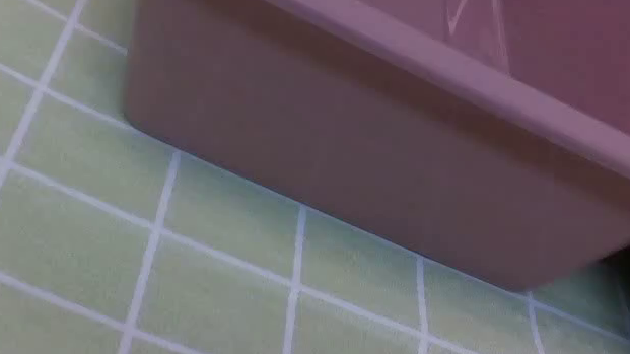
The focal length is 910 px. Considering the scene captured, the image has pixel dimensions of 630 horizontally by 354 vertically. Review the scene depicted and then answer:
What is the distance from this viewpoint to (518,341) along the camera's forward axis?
322mm

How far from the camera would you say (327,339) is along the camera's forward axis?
0.915 ft

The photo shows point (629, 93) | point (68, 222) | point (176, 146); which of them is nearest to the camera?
point (68, 222)

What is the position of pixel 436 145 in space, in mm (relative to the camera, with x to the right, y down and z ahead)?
(37, -9, 284)

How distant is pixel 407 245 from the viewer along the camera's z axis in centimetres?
32.7

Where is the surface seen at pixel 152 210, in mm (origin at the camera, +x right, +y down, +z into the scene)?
(-50, 10, 279)

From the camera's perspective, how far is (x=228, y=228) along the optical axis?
29.0 cm

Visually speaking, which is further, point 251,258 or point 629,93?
point 629,93

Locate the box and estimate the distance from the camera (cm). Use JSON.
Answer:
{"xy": [374, 131], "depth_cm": 28.4}

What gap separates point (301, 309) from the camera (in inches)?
11.08

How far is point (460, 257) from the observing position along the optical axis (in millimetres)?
329

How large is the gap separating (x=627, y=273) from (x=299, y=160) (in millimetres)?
165

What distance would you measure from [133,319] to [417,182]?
0.346 ft

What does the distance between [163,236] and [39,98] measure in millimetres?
61

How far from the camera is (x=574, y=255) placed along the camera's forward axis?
1.038ft

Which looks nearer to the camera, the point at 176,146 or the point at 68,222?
the point at 68,222

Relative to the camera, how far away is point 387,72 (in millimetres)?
262

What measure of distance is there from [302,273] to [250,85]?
6.2 cm
